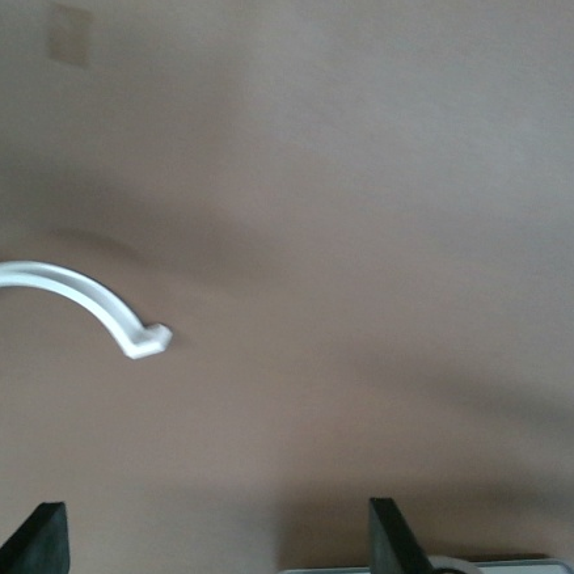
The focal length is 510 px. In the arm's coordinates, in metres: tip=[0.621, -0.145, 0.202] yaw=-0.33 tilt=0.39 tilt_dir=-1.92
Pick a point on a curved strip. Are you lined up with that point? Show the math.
Curved strip: pixel (139, 341)
Spot straight below the gripper: (238, 268)
Offset right in the image ≈ -0.071 m
Offset up in the image ≈ -0.046 m
Image right, in the arm's axes = (cos(yaw), sin(yaw)) = (cos(-0.33), sin(-0.33)) = (0.946, -0.324)
Image up, in the arm's axes = (-sin(yaw), cos(yaw)) = (0.324, 0.946)
Move = offset right × image right + offset up × image up = -0.071 × (0.946, -0.324) + (-0.046) × (0.324, 0.946) = (-0.082, -0.021) m
Target = tip + move = (0.621, -0.145) + (-0.082, -0.021) = (0.539, -0.166) m
Length of the move = √((-0.082)² + (-0.021)²) = 0.085 m
Lined up (within 0.02 m)? 0.085 ≥ 0.02, so no
